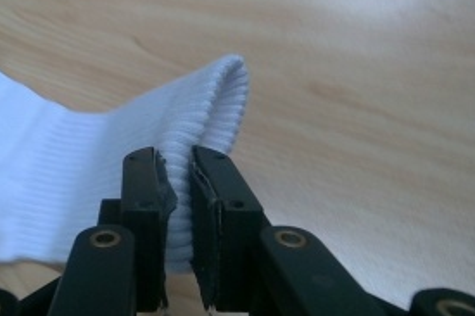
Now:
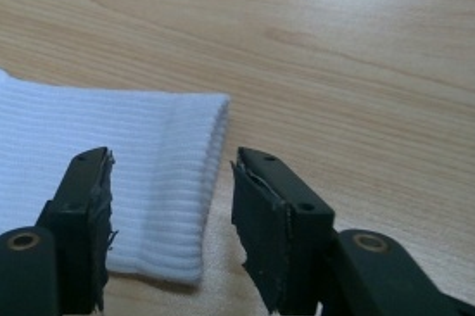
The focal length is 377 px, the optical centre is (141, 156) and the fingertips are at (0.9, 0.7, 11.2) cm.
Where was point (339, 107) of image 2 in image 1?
[379, 168]
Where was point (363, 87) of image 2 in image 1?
[401, 147]
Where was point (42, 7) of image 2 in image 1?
[92, 49]
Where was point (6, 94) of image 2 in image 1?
[65, 127]
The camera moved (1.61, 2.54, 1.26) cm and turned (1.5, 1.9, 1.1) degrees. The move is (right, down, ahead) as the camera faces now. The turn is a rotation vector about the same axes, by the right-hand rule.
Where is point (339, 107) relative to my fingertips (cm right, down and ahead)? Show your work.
Match in image 1: (379, 168)
Lens distortion: small
Without the rotation = (379, 168) rotated by (-1.5, -1.9, -1.1) degrees = (362, 173)
Parallax in y = 173 - 107 = 66 px
Pixels from centre = 173 - 156 = 17 px
Depth = (focal length · move down - pixels from centre · move ahead) / parallax = (377 · 2.54 - 17 · 1.26) / 66 = (957.58 - 21.42) / 66 = 936.16 / 66 = 14.2 cm
Right of the camera = (x - centre x) · depth / focal length = (339 - 141) · 14.2 / 377 = 7.5 cm
Down from the camera = (y - centre y) · depth / focal length = (107 - 156) · 14.2 / 377 = -1.8 cm
Offset = (right, down, depth) - fingertips = (7.5, -1.8, 14.2) - (0.9, 0.7, 11.2) = (6.6, -2.5, 3.0) cm
Between the fingers? no
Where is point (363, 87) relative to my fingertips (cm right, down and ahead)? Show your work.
Match in image 1: (401, 147)
Lens distortion: small
Without the rotation = (401, 147) rotated by (-1.5, -1.9, -1.1) degrees = (383, 152)
Parallax in y = 152 - 87 = 65 px
Pixels from centre = 152 - 156 = -4 px
Depth = (focal length · move down - pixels from centre · move ahead) / parallax = (377 · 2.54 - (-4) · 1.26) / 65 = (957.58 - (-5.04)) / 65 = 962.62 / 65 = 14.8 cm
Right of the camera = (x - centre x) · depth / focal length = (363 - 141) · 14.8 / 377 = 8.7 cm
Down from the camera = (y - centre y) · depth / focal length = (87 - 156) · 14.8 / 377 = -2.7 cm
Offset = (right, down, depth) - fingertips = (8.7, -2.7, 14.8) - (0.9, 0.7, 11.2) = (7.8, -3.4, 3.6) cm
Between the fingers? no
